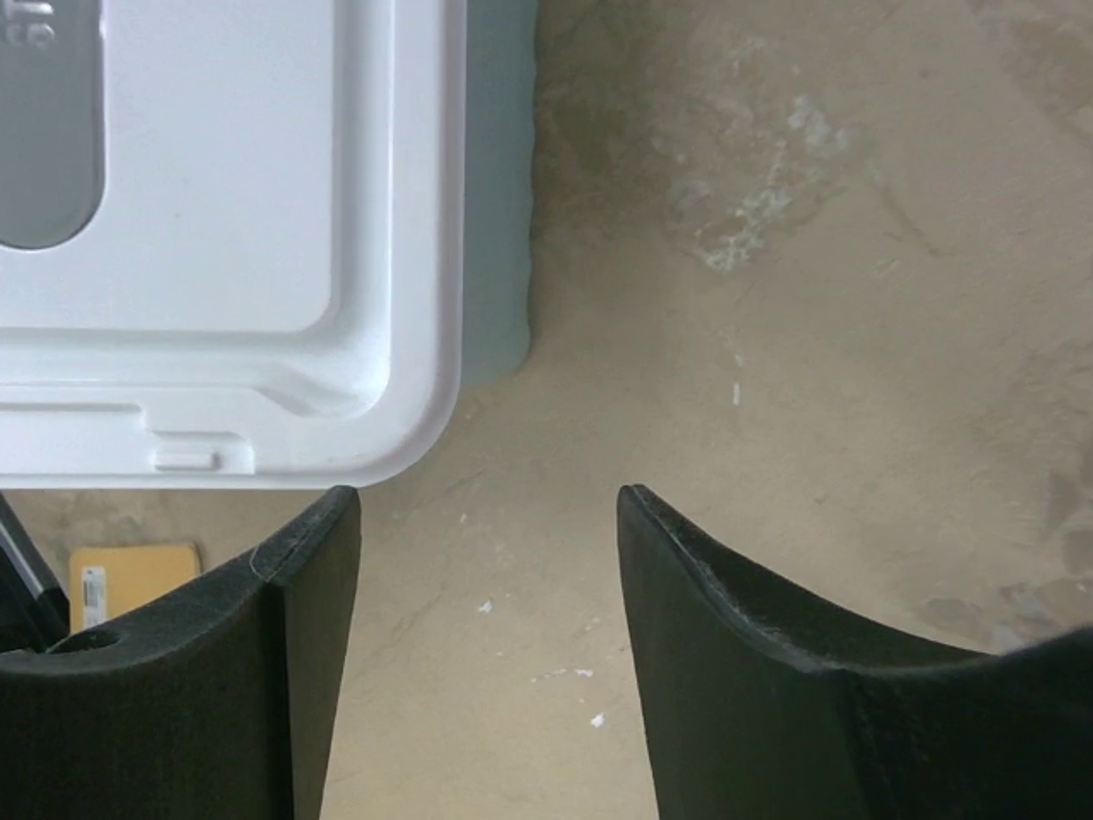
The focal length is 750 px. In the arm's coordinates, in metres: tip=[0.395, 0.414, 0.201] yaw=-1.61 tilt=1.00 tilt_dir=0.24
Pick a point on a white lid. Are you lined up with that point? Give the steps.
White lid: at (207, 349)
Spot straight below the gripper: (662, 474)
Offset right in the picture ≈ -0.090 m
Offset up in the picture ≈ 0.038 m
Picture right, in the arm's axes = (cos(yaw), sin(yaw)) = (cos(-1.61), sin(-1.61)) = (-0.039, -0.999)
Picture up, in the arm's axes = (-sin(yaw), cos(yaw)) = (0.999, -0.039)
Move = offset right × picture right + offset up × picture up = -0.090 × (-0.039, -0.999) + 0.038 × (0.999, -0.039) = (0.041, 0.088) m
New position = tip + move = (0.395, 0.414) + (0.041, 0.088) = (0.436, 0.502) m
Length of the move = √(0.041² + 0.088²) = 0.097 m
Lined up (within 0.02 m)? 0.097 ≥ 0.02, so no
